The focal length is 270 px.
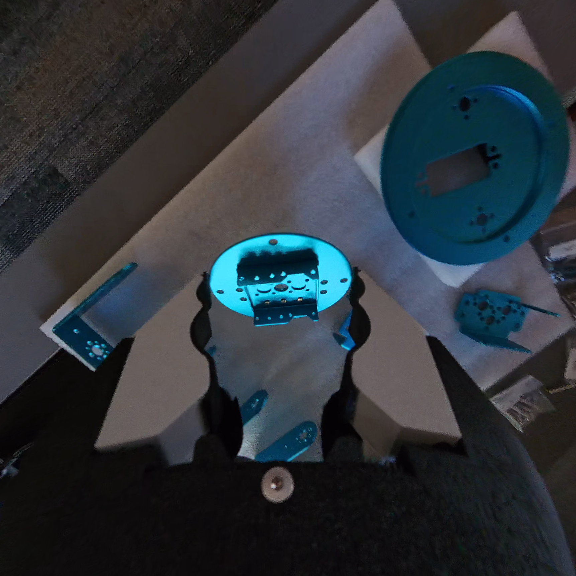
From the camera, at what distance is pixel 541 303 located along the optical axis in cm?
22.0

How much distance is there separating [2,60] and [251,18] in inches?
27.70

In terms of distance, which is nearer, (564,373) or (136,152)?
(136,152)

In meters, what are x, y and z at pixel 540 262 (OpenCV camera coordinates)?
(0.193, -0.019, 0.212)

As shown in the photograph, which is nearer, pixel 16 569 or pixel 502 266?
pixel 16 569

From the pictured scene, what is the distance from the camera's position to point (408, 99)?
16.3cm

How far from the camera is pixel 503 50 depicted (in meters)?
0.168

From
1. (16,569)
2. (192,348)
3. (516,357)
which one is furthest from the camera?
(516,357)

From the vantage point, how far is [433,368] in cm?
7.8

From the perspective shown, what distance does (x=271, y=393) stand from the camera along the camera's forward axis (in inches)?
8.55

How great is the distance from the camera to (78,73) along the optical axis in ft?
2.561

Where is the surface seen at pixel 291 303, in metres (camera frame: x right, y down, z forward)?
(0.001, 0.010, 0.153)

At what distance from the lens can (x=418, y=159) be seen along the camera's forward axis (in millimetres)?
171

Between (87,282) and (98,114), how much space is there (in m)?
0.903

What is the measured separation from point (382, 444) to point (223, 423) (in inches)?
6.56

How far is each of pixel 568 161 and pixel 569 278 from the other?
0.298 ft

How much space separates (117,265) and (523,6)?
12.14 inches

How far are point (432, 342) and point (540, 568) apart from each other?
53 millimetres

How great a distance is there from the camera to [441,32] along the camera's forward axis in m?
0.177

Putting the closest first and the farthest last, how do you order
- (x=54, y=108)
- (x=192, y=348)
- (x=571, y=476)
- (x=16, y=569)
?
(x=16, y=569), (x=192, y=348), (x=571, y=476), (x=54, y=108)

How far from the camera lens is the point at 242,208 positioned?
0.185 m

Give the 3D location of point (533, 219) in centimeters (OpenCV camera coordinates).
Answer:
(16.2, -4.4, 18.4)

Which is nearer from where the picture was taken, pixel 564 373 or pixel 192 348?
pixel 192 348
